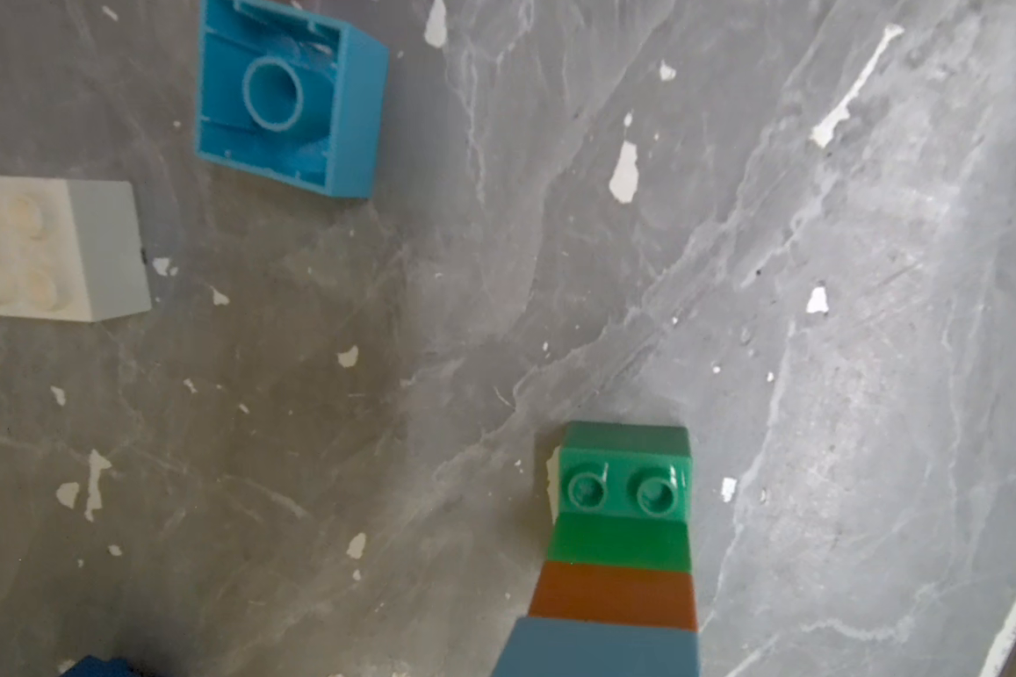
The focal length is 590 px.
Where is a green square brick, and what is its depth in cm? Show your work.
Pixel: (625, 466)
Edge pixels: (559, 466), (689, 475)
Apparent size = √((689 - 559)² + (475 - 466)²) = 130 px
True size ≈ 2.9 cm
Depth = focal length · true size / apparent size = 590 · 2.9 / 130 = 13.2 cm
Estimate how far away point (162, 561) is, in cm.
18.5
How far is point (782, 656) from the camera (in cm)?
16.7
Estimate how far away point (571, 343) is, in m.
0.150
